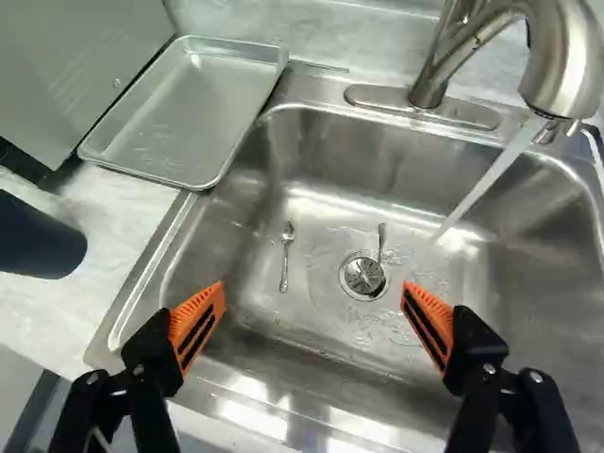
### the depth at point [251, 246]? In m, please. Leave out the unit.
0.458

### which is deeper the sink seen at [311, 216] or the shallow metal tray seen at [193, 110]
sink

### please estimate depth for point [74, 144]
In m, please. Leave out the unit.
0.307

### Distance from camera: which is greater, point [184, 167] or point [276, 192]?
point [276, 192]

